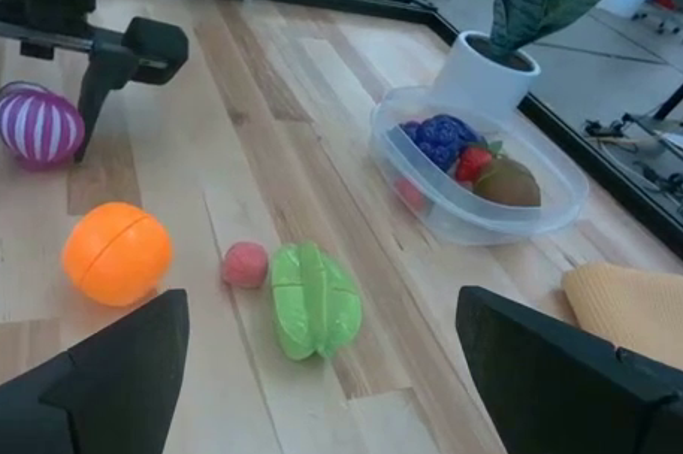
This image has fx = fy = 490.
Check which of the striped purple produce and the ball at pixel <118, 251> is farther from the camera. striped purple produce
